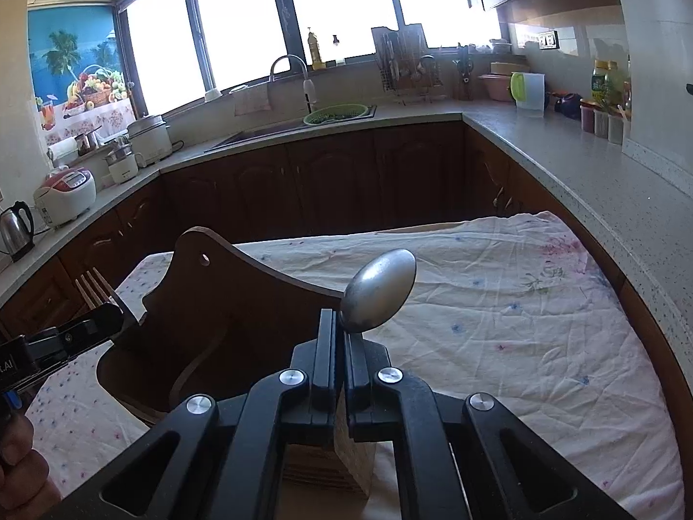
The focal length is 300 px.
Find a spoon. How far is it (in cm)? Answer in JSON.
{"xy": [380, 298], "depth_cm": 9.9}
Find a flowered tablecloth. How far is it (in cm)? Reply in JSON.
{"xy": [523, 320], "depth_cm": 23.5}
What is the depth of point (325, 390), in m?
0.075
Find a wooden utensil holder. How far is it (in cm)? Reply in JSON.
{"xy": [212, 310], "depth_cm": 14.0}
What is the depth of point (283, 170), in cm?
116.3
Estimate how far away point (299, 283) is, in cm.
12.7
